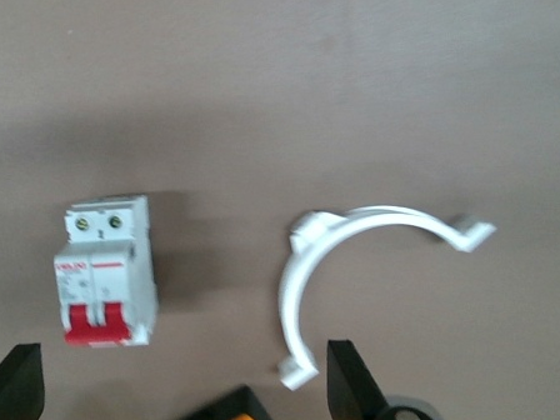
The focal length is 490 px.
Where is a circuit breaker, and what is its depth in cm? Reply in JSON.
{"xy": [104, 266], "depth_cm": 23.5}
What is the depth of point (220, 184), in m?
0.289
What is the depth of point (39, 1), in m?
0.273
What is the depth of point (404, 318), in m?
0.301
